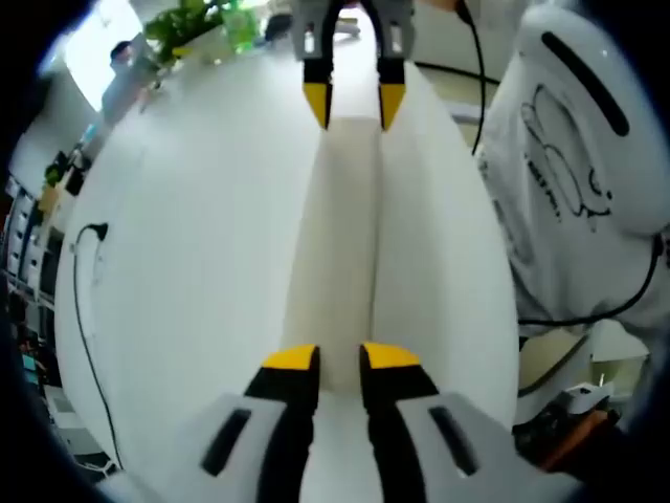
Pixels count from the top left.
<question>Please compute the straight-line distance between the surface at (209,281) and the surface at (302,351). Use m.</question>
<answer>Around 0.130 metres.</answer>
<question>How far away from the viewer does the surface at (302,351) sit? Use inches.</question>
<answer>Around 3.8 inches.</answer>
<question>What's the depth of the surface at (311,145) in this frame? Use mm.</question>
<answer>Around 218 millimetres.</answer>
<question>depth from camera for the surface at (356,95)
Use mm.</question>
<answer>Around 250 millimetres.</answer>
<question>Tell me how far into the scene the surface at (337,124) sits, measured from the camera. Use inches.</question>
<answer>Around 7.2 inches.</answer>
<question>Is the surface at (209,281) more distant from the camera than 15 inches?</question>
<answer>Nope.</answer>
